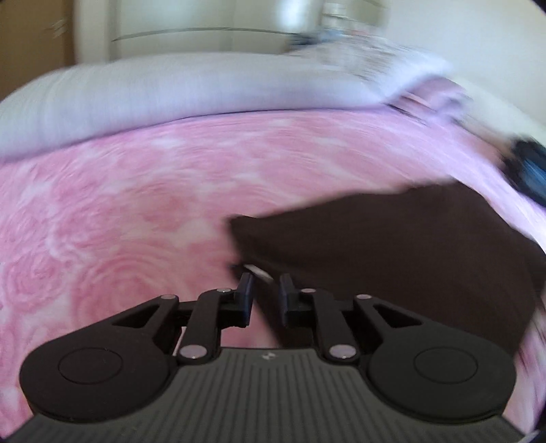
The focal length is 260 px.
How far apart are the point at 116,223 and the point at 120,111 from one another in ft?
1.07

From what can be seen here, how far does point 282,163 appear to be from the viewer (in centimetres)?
42.2

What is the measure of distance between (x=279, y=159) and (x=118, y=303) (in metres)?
0.34

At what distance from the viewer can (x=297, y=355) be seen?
6.1cm

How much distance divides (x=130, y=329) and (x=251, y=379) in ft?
0.14

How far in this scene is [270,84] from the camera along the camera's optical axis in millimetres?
576

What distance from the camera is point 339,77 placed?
67.1 centimetres

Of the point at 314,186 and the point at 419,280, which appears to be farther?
the point at 314,186

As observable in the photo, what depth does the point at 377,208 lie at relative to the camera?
1.094ft

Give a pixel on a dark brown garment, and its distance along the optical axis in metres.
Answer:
[392, 252], 0.267 metres

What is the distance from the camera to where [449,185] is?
42.3cm

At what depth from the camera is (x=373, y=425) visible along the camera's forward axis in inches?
1.38

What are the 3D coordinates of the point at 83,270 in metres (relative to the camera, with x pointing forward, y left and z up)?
(0.212, 0.197, -0.050)

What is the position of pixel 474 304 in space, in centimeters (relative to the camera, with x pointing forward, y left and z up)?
(21.0, -23.7, -9.4)

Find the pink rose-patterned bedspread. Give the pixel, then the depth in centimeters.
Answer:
[137, 204], 30.8 centimeters

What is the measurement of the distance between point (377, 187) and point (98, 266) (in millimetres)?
411

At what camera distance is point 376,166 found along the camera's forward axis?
457 mm

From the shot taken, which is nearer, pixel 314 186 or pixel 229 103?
pixel 314 186

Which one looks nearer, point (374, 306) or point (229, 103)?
point (374, 306)
